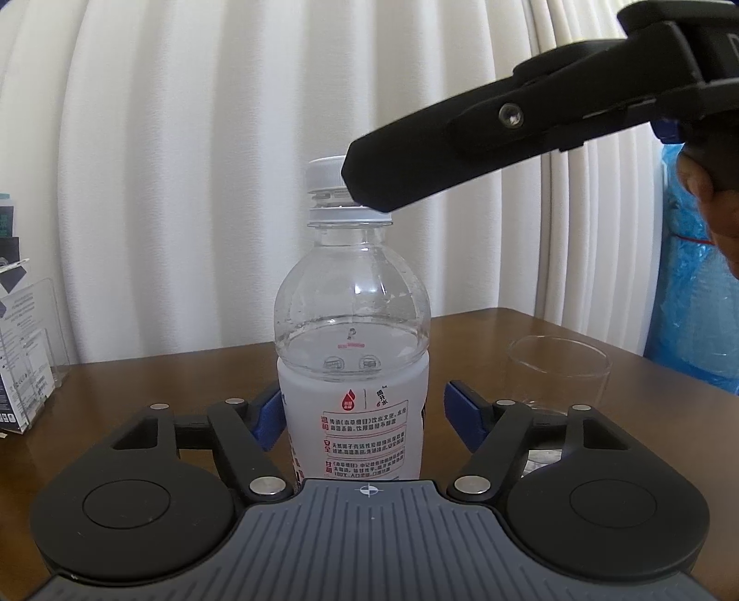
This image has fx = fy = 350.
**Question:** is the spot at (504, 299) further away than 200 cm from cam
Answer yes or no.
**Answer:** No.

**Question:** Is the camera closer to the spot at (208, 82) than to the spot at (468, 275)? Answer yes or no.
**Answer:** Yes.

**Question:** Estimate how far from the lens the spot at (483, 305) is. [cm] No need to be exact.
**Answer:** 64 cm.

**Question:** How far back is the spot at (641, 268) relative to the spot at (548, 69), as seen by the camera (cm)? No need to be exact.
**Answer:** 80 cm.

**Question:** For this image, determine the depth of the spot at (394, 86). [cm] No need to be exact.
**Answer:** 49 cm.

